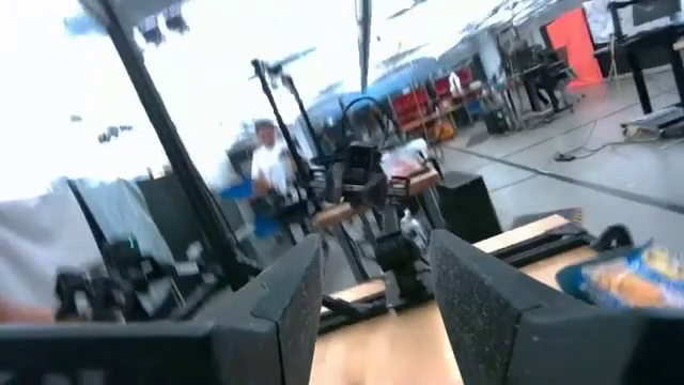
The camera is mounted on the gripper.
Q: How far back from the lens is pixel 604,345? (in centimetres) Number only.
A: 4
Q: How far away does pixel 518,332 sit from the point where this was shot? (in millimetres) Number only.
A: 62
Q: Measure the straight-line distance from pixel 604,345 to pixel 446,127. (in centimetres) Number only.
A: 544
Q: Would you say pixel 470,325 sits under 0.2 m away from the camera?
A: yes
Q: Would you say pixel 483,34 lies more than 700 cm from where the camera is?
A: no
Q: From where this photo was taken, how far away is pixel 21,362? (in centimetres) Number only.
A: 3
